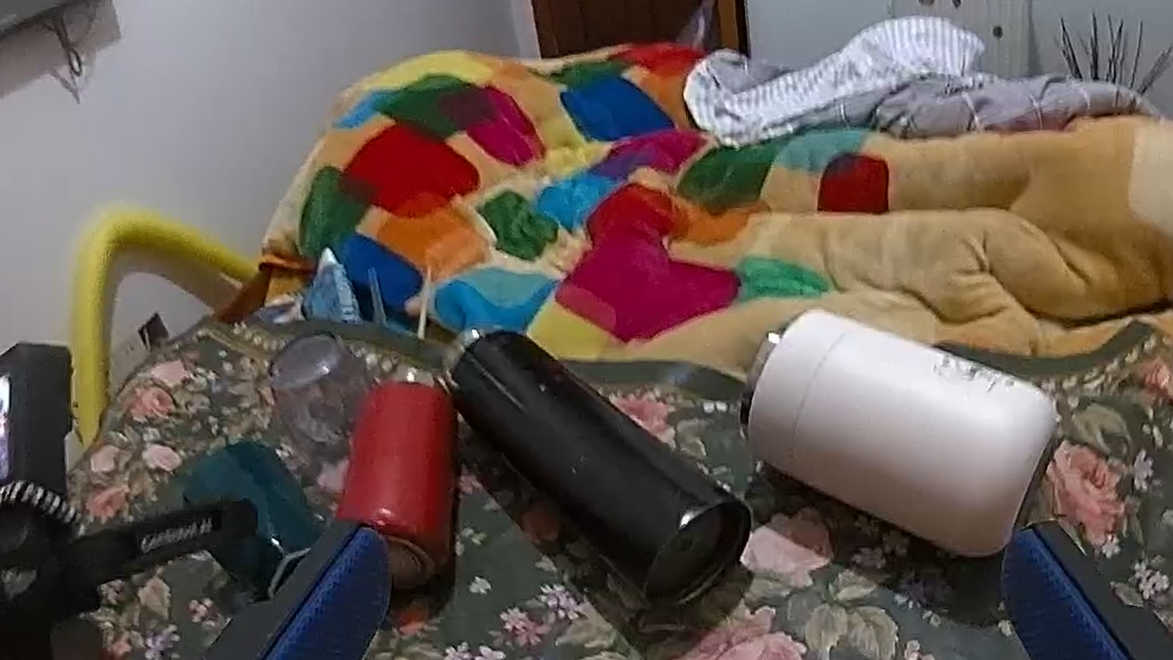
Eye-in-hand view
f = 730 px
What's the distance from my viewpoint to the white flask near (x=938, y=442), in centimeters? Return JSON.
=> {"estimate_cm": 29.5}
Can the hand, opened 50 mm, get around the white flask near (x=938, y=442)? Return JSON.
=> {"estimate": false}
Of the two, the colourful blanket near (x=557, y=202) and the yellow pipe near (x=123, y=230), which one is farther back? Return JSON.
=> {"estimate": "yellow pipe"}
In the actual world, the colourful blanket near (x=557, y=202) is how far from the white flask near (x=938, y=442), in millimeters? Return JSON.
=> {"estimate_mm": 705}
